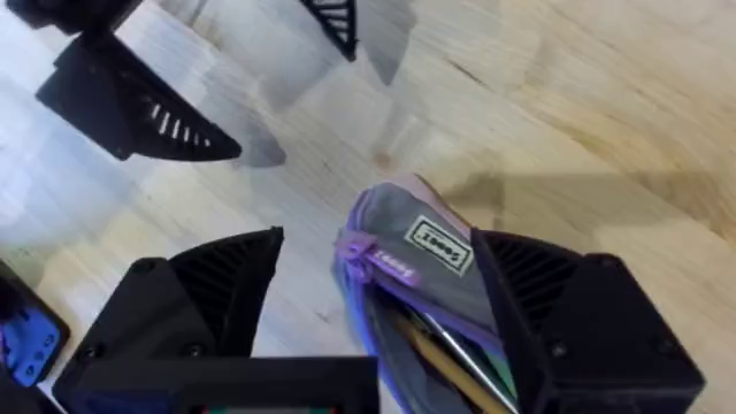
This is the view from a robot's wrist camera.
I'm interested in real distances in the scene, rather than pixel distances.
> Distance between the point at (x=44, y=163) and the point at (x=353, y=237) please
Measured point to point, the point at (x=44, y=163) and the point at (x=353, y=237) are 334 mm apart.
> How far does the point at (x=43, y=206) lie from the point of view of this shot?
The distance from the camera to the point at (x=43, y=206) comes out to 387 mm.
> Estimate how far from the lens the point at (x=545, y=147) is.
Relative to the camera, the point at (x=545, y=147) sits at a depth of 283 mm.
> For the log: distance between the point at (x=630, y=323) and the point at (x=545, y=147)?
Straight-line distance, the point at (x=630, y=323) to the point at (x=545, y=147): 190 mm.
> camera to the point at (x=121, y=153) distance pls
In this image, the depth of the point at (x=121, y=153) is roughly 237 mm.
